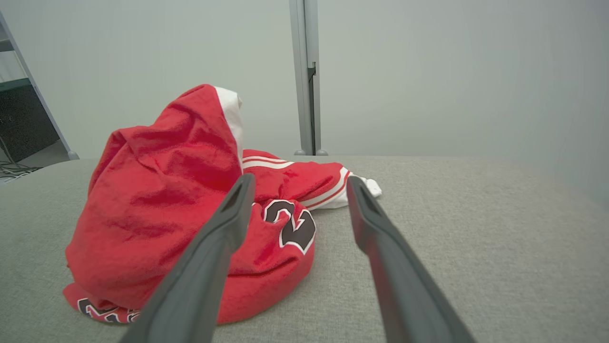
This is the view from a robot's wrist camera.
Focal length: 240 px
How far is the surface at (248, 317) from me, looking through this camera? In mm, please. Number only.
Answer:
176
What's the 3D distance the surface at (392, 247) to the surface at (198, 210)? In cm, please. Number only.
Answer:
16.0
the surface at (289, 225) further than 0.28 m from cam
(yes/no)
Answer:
No
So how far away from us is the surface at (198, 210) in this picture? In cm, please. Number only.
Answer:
18.6
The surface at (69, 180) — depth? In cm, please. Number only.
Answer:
41.5
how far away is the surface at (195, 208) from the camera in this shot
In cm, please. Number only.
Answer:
18.6
